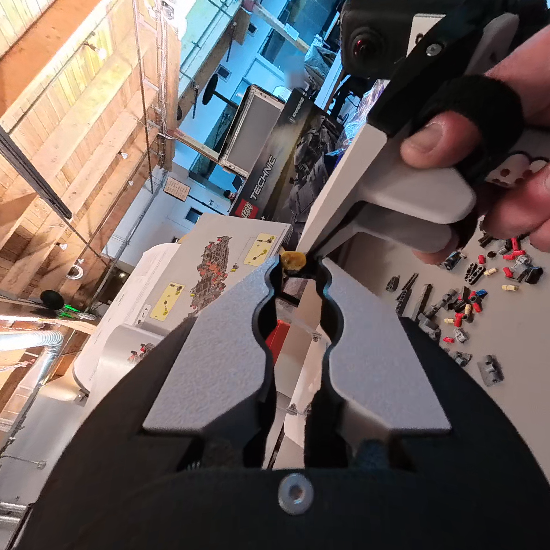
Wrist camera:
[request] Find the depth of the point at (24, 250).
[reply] The range from the camera to the point at (24, 250) is 503.1 centimeters.
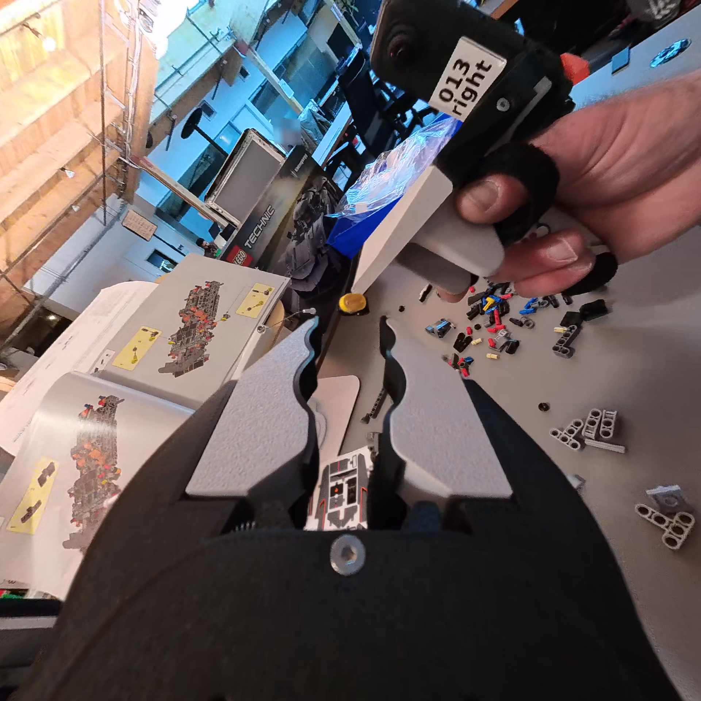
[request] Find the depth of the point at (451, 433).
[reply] The range from the camera to the point at (451, 433) is 7.5 centimeters.
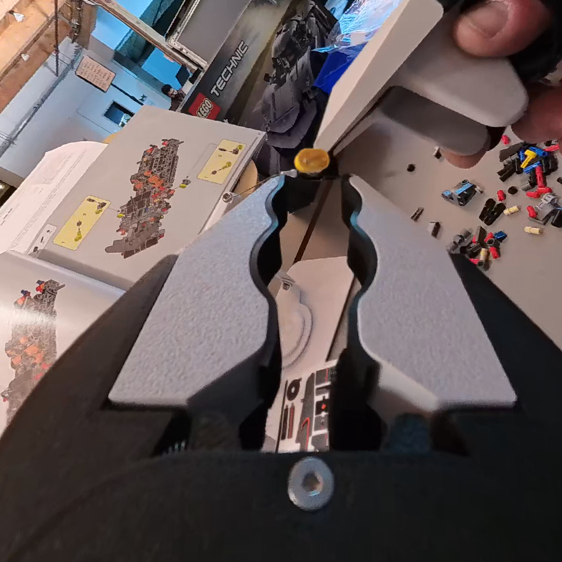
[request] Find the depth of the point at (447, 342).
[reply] The range from the camera to the point at (447, 342) is 7.3 centimeters.
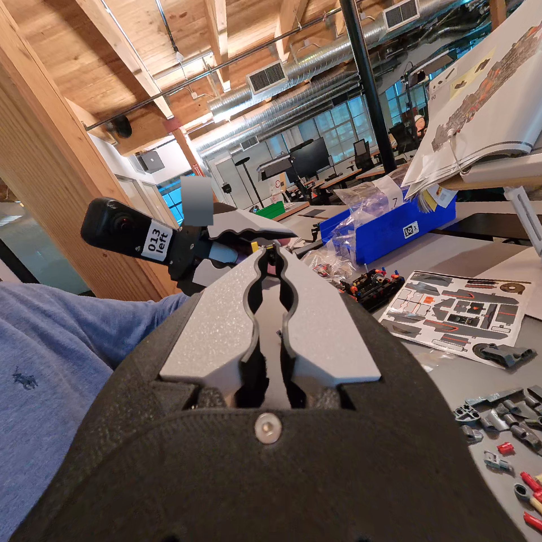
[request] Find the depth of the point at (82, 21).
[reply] The range from the camera to the point at (82, 21) is 247.4 centimeters.
